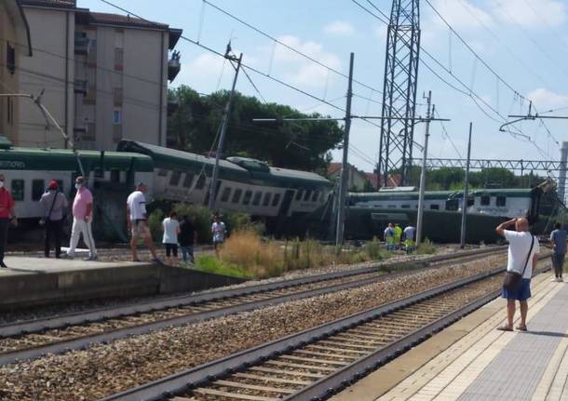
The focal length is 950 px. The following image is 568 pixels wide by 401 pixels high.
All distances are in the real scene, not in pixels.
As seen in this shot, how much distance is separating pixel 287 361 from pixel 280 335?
2088 mm

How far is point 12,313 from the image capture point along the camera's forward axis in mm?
14336

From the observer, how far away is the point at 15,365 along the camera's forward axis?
32.1 feet

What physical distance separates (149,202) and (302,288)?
1791cm

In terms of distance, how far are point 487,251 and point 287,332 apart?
36556 mm

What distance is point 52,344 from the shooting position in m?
11.0

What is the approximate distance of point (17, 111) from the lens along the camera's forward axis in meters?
48.4

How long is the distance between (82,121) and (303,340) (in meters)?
50.8

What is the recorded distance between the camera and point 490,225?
64312 mm

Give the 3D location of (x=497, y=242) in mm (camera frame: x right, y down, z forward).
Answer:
(14928, 2927, 66062)

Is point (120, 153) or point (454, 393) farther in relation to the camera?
point (120, 153)

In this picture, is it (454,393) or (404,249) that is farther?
(404,249)

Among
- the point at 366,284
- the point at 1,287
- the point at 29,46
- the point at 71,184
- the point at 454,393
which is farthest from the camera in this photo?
the point at 29,46

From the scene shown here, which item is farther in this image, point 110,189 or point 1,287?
point 110,189

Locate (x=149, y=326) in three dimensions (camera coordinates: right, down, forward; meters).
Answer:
(-1.88, 1.75, 13.18)

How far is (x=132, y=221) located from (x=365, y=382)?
9511 millimetres

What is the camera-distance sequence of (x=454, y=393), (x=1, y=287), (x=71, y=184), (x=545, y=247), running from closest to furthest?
1. (x=454, y=393)
2. (x=1, y=287)
3. (x=71, y=184)
4. (x=545, y=247)

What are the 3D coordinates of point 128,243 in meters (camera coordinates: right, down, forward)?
(-5.78, 1.59, 35.06)

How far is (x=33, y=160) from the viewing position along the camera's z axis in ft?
106

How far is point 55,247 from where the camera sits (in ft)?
63.0

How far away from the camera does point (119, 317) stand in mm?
14344

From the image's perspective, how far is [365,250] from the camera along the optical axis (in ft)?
125

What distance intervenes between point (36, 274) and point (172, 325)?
8.99 feet
